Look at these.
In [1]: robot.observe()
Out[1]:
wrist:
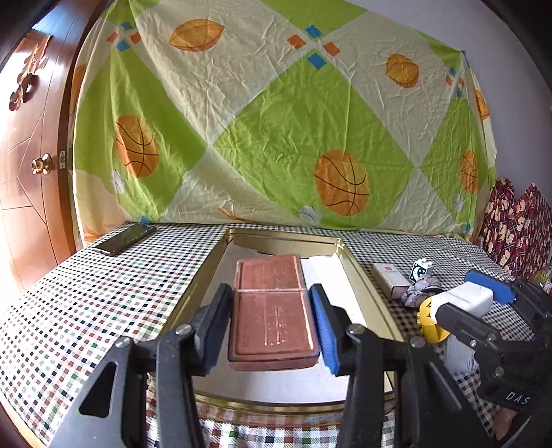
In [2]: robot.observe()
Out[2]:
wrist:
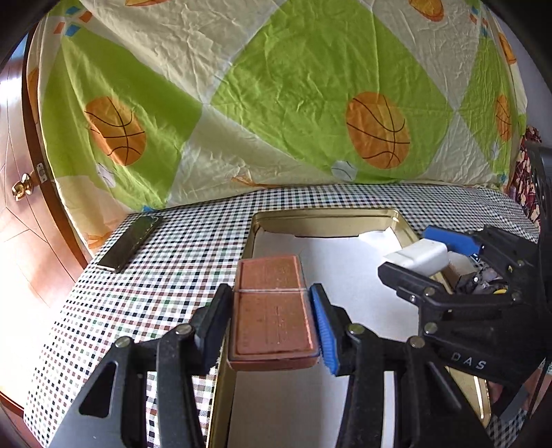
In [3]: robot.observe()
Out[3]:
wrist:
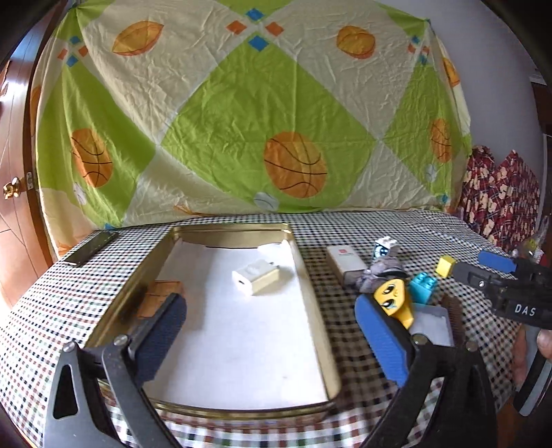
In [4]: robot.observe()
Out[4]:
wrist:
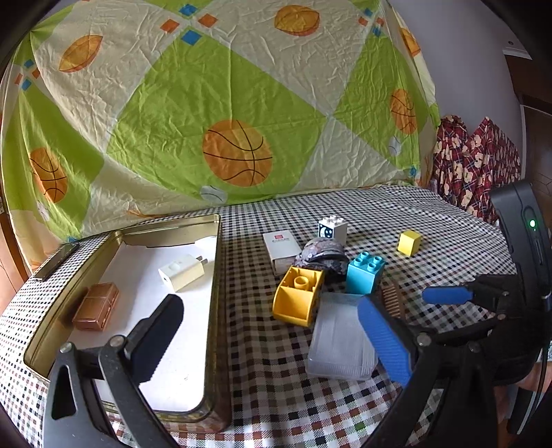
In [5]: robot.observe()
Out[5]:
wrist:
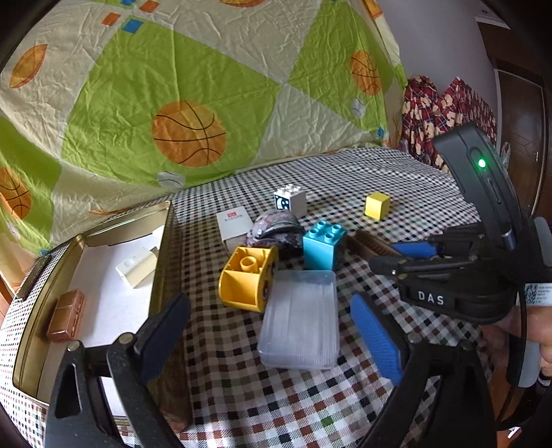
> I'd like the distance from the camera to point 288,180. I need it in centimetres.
41.7
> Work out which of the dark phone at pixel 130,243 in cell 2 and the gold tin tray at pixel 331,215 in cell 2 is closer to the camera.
gold tin tray
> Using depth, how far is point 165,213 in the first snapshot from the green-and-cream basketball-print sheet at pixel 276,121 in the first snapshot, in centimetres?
33.8
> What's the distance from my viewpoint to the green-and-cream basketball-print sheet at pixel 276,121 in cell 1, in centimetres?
41.6
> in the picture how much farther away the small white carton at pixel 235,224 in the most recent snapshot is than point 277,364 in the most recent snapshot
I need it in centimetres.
12.6
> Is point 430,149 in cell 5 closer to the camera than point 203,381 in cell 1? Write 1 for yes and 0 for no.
0
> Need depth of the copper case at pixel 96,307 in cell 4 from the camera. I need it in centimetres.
17.0
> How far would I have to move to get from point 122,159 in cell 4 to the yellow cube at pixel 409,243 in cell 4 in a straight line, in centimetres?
57.6
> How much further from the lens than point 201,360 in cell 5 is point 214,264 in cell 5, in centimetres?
9.7
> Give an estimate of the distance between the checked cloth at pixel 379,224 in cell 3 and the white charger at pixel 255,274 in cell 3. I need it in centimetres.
37.2
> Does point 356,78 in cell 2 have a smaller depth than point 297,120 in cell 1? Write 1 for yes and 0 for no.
1
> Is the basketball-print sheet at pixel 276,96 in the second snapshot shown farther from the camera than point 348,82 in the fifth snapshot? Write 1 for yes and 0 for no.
0
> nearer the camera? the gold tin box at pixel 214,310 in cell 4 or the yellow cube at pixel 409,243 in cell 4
gold tin box
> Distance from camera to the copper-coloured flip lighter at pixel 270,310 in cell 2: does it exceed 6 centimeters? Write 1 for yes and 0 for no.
1
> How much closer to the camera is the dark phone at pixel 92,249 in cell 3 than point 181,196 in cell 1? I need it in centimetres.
12.6
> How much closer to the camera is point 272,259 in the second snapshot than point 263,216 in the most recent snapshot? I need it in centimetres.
7.6
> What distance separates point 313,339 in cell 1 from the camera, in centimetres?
8.6
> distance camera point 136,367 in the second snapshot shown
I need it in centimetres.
5.9
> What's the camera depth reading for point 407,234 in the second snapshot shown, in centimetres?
21.7
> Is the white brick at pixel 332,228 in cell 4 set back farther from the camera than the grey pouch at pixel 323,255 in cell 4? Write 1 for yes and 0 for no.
1
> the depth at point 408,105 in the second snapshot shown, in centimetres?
29.1
